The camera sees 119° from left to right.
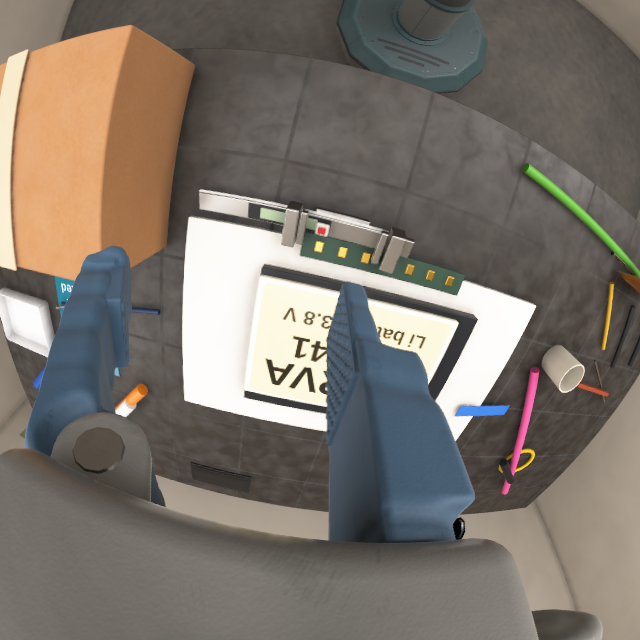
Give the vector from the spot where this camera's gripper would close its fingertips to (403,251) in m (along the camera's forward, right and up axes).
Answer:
(0.278, 0.113, 0.094)

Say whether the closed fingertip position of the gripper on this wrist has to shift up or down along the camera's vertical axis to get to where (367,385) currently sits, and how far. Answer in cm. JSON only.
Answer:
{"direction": "down", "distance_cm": 2.0}

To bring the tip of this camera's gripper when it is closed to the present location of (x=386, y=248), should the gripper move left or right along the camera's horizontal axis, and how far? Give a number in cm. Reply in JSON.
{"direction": "right", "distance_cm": 8.3}

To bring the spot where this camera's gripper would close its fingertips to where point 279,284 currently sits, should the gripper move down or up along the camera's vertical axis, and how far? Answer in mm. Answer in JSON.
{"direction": "up", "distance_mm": 47}

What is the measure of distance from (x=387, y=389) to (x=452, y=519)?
3.4cm

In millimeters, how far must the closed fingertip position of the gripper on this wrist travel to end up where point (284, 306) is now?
314

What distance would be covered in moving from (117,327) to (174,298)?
457 millimetres

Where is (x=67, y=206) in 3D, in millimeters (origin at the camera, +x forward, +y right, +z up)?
(250, -286, 129)

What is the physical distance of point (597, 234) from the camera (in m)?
0.41

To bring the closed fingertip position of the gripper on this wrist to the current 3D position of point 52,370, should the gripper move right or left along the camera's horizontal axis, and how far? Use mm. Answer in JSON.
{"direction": "left", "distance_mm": 64}

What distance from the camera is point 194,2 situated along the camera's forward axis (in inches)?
27.11

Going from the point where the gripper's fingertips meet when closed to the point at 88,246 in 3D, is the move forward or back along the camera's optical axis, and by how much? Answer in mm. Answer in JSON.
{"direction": "forward", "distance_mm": 129}

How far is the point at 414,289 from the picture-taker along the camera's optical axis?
470 millimetres

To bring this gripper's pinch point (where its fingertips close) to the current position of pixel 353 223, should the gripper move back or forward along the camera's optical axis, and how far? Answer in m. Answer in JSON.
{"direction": "forward", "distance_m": 0.263}

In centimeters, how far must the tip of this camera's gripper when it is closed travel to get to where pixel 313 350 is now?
34.7

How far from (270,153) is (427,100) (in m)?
0.24

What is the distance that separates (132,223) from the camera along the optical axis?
0.33 meters

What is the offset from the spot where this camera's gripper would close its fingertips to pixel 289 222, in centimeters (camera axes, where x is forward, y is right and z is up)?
(24.4, -4.6, 12.3)

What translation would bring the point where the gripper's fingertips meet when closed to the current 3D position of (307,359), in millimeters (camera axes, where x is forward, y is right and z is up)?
(351, -26, -68)

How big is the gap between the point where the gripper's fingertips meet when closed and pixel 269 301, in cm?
31.6
